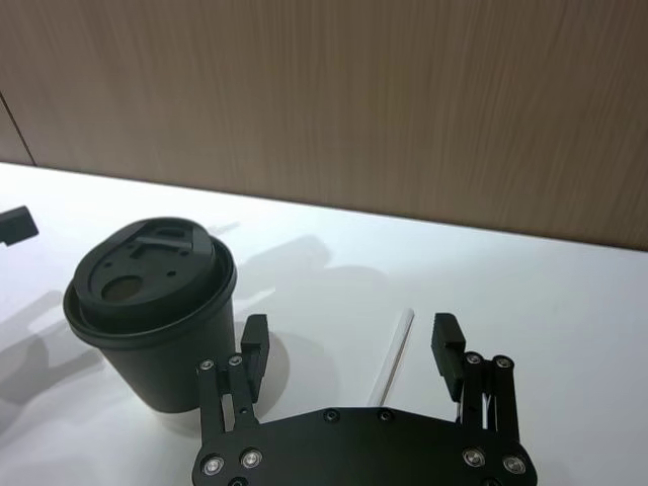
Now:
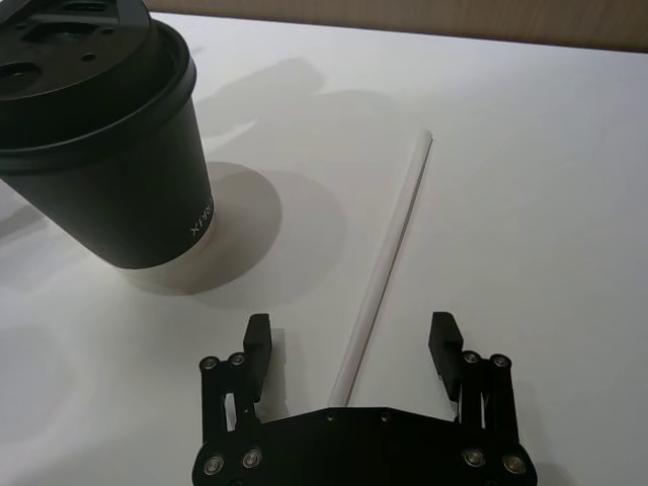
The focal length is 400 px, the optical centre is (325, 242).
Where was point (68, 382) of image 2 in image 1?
out of view
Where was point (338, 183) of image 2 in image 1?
[335, 346]
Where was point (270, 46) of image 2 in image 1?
[291, 224]
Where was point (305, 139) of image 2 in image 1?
[312, 306]
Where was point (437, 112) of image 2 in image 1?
[419, 288]
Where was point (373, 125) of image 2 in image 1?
[367, 296]
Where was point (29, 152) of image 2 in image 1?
[128, 337]
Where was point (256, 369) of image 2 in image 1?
on the gripper
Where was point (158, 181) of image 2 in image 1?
[201, 352]
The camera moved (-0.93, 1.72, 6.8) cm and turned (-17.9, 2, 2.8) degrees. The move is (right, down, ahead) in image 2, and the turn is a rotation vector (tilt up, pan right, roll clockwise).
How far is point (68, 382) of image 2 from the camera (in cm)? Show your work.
Same point in image 1: out of view, so can't triangulate
Estimated depth ≈ 17.2 cm
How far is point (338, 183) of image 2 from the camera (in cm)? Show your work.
Same point in image 1: (335, 346)
Lens distortion: small
Without the rotation = (335, 346) rotated by (17.9, -2, -2.8) degrees = (323, 219)
Disparity in y = 219 − 183 = 36 px
Pixels from centre = 219 − 242 = -23 px
Depth = (focal length × move down − pixels from centre × move ahead) / disparity = (400 × 1.72 − (-23) × 6.8) / 36 = (688 − (-156.4)) / 36 = 844.4 / 36 = 23.5 cm
